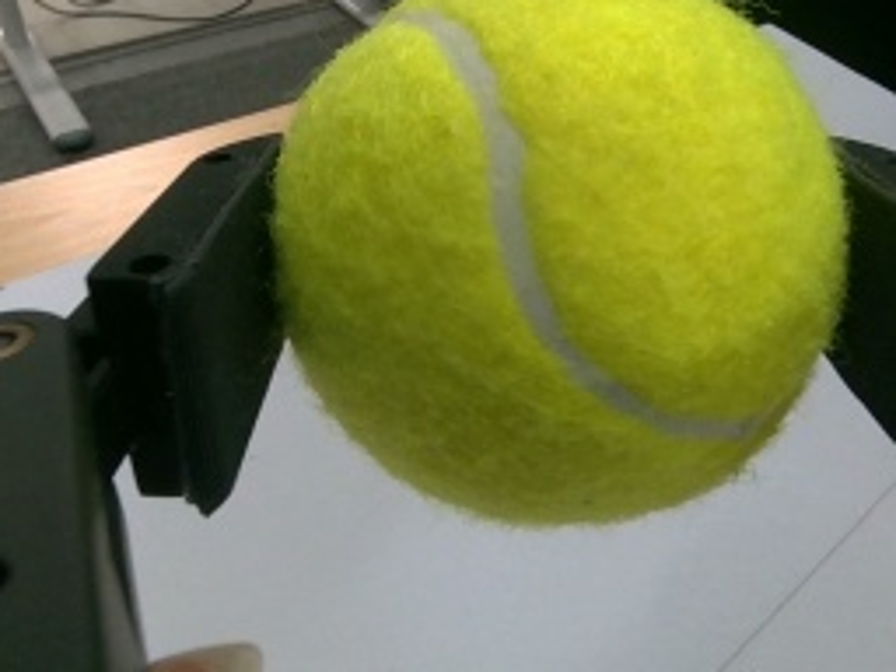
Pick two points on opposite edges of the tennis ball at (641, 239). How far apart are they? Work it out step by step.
Actual size ≈ 5.4 cm
Opposite edges: (278, 239), (845, 239)
Size in the image = 845 - 278 = 567 px
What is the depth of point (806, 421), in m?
0.34
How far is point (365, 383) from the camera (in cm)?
6.9
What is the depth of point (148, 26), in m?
1.88
